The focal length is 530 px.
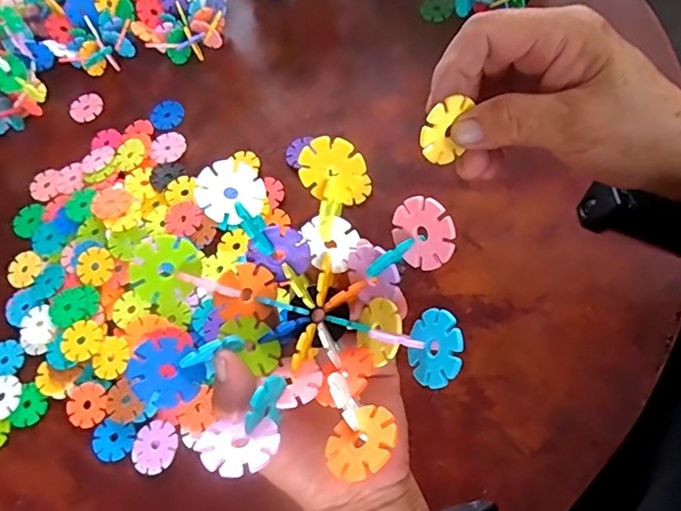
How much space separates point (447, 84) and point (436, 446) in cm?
23.8

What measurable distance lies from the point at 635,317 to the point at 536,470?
12.7 cm

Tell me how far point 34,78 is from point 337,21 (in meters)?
0.292

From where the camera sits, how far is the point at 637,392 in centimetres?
34.0

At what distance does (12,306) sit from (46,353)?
2.23 inches

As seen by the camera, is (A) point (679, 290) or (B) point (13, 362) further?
(B) point (13, 362)

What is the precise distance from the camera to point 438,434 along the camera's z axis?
35.5 centimetres

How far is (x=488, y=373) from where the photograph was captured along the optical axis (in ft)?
1.193

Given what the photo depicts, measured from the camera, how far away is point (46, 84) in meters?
0.538

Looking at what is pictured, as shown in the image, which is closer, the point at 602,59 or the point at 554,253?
the point at 602,59

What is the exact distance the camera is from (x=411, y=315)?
1.280ft

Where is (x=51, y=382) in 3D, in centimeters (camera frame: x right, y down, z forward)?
(-22.0, 9.7, 42.1)

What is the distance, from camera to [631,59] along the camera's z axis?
21.1 cm

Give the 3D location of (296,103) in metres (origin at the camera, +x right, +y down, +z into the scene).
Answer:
(-0.039, -0.139, 0.488)

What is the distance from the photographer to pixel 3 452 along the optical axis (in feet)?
1.352

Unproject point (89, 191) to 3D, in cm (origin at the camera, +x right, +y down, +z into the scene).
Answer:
(-21.8, -5.6, 47.8)

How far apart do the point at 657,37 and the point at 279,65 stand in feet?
1.115

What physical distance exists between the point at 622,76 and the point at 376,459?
0.599ft

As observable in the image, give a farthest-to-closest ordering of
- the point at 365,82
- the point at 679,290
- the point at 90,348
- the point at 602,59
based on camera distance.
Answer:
the point at 365,82 > the point at 90,348 > the point at 679,290 > the point at 602,59

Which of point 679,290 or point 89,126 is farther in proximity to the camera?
point 89,126

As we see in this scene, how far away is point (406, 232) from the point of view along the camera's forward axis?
0.238 meters

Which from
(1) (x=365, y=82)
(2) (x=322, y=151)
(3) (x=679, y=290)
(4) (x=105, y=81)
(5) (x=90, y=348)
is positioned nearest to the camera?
(2) (x=322, y=151)

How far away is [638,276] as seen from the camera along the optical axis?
1.193 feet
